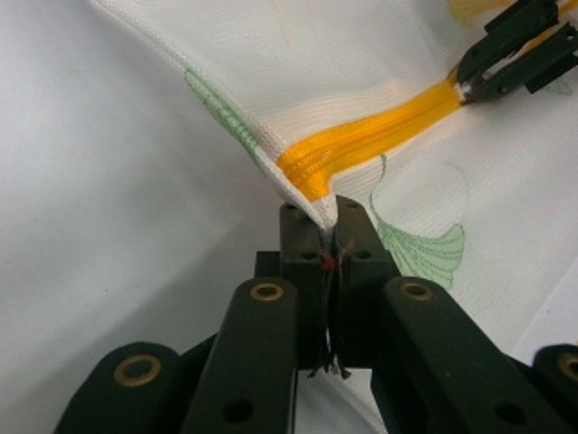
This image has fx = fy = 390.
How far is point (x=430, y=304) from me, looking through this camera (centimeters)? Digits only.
6.9

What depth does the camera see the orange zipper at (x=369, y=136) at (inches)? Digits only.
6.4

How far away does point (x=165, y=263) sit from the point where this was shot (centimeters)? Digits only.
11.7

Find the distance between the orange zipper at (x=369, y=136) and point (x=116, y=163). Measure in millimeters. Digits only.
98

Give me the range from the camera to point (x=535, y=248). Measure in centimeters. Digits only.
18.6

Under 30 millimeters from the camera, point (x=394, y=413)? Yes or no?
No.

